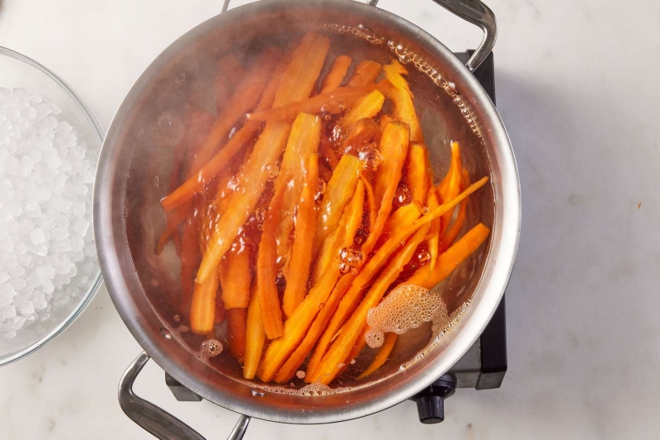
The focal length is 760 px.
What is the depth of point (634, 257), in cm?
64.6
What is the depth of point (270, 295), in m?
0.536
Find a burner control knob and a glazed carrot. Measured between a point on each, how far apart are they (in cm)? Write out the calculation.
Burner control knob: at (435, 399), depth ~ 55.8 cm
Glazed carrot: at (266, 146), depth ~ 53.9 cm
Offset in the image plane ~ 22.0 cm
Depth offset = 55.8 - 53.9 = 1.9 cm
Distance = sqrt(offset in the image plane**2 + depth offset**2) = sqrt(22.0**2 + 1.9**2) = 22.1 cm
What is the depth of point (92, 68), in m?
0.663
